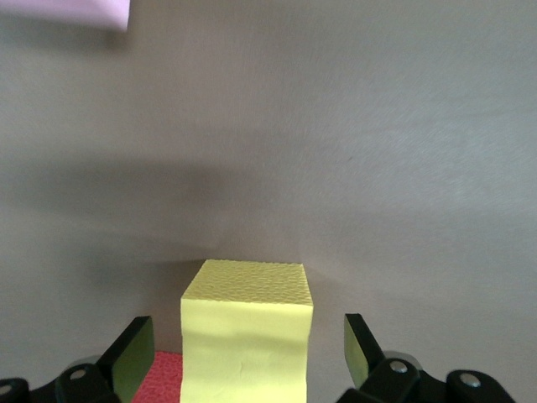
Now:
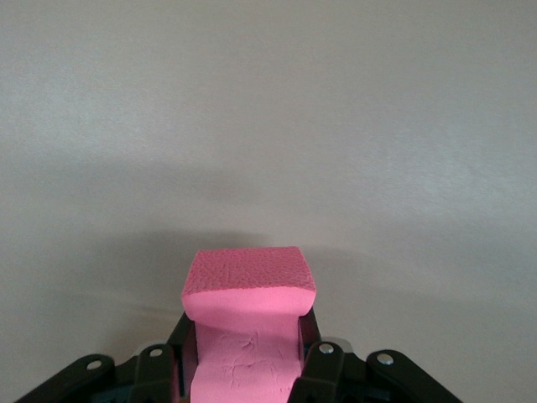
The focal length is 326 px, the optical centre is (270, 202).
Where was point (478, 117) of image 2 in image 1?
out of view
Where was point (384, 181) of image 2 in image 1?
[433, 41]
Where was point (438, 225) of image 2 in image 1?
[504, 101]
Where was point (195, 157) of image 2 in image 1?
[176, 11]
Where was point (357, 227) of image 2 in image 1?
[395, 105]
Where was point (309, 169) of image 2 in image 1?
[331, 25]
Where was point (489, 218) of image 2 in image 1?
out of view
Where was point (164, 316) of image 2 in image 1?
[141, 232]
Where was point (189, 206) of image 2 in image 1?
[170, 81]
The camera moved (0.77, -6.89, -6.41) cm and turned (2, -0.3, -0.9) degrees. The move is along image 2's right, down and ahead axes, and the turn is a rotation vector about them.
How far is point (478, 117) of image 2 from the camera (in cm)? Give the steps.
Same point in image 1: out of view, so can't triangulate
Depth by eye ~ 24.8 cm
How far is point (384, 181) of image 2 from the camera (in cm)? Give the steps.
Same point in image 1: (433, 41)
Lens distortion: small
Without the rotation = (433, 41) rotated by (-2, 0.3, 0.9) degrees = (435, 57)
Disparity in y = 57 - 181 = -124 px
Pixels from centre = 57 - 202 = -145 px
Depth = (focal length * move down - pixels from centre * move ahead) / disparity = (326 * (-6.89) - (-145) * (-6.41)) / (-124) = (-2246.14 - 929.45) / (-124) = -3175.59 / (-124) = 25.6 cm
